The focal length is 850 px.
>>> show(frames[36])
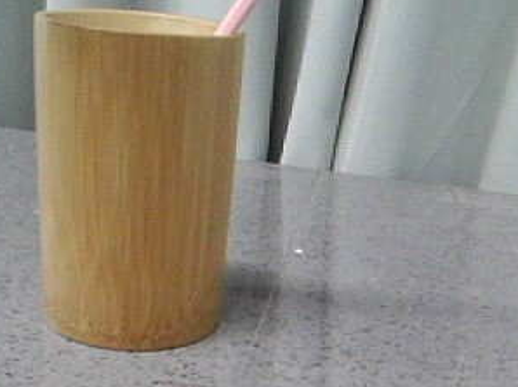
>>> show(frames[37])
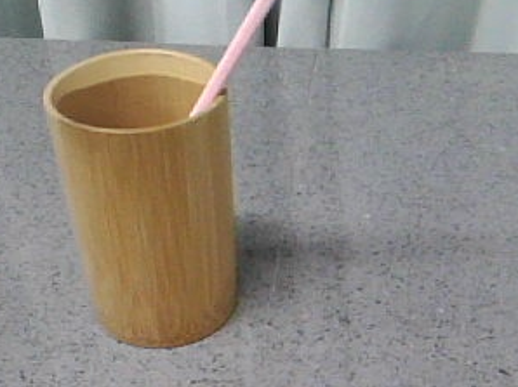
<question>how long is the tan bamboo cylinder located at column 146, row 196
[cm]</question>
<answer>14.6 centimeters</answer>
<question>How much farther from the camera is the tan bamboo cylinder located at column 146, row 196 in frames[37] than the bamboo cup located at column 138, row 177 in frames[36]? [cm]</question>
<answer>5.3 centimeters</answer>
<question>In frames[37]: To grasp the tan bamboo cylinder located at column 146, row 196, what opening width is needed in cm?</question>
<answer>7.5 centimeters</answer>
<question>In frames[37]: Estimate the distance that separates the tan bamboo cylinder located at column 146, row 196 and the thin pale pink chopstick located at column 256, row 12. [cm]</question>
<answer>9.0 centimeters</answer>
